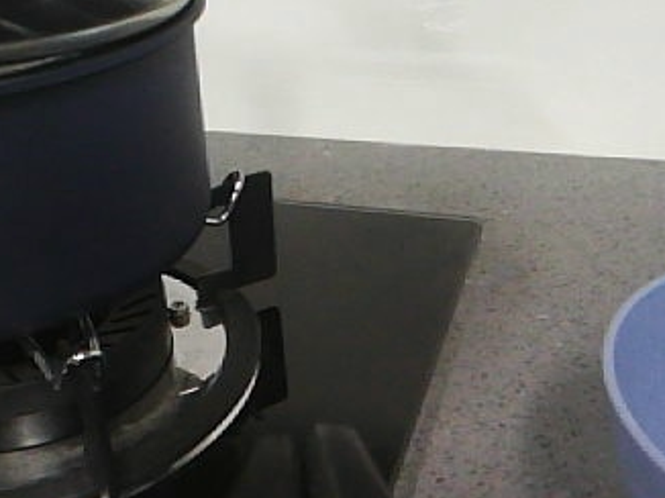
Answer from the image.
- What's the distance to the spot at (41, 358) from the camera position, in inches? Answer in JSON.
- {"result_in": 11.9}
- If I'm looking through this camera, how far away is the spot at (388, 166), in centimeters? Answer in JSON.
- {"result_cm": 57.5}
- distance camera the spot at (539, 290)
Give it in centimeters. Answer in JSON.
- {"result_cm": 44.7}
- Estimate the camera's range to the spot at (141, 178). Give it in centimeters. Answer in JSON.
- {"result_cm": 30.8}
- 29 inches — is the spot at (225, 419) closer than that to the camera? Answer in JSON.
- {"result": true}
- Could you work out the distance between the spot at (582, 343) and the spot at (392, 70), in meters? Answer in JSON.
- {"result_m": 0.243}
